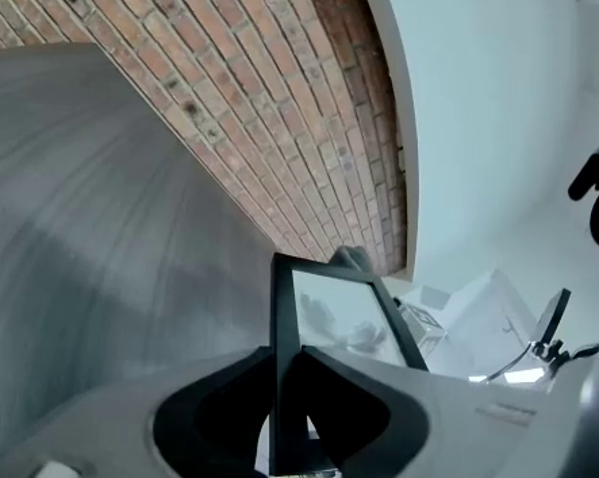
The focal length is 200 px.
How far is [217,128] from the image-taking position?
0.57 meters

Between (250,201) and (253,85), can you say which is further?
(250,201)

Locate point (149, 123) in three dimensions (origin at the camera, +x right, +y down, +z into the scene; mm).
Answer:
(-391, -312, 424)

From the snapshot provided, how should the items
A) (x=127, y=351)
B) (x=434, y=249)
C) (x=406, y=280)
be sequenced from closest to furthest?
(x=127, y=351), (x=434, y=249), (x=406, y=280)

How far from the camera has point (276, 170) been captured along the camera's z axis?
726 mm

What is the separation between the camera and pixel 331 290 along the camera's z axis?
0.17m

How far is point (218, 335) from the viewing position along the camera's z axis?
34.5cm

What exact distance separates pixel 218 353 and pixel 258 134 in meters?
0.62

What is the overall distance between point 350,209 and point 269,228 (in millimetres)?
391

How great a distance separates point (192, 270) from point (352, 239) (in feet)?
2.93

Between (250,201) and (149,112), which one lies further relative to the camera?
(250,201)

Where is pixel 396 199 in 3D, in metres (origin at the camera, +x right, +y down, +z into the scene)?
(0.492, -0.205, 0.977)

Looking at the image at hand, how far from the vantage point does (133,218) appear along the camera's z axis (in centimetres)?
28.2

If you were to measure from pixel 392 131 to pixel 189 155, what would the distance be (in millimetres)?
740

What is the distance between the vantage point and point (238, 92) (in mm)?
515

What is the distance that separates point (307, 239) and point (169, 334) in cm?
81.3

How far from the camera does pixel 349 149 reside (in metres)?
0.74

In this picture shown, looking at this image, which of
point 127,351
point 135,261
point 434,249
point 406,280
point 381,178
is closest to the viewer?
point 127,351

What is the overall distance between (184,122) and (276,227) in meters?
0.55

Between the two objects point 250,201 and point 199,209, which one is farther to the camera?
point 250,201

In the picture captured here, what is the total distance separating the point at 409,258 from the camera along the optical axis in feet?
4.20

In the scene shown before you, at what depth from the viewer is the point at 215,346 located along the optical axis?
1.061 feet

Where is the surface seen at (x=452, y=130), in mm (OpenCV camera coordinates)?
(559, -403, 608)
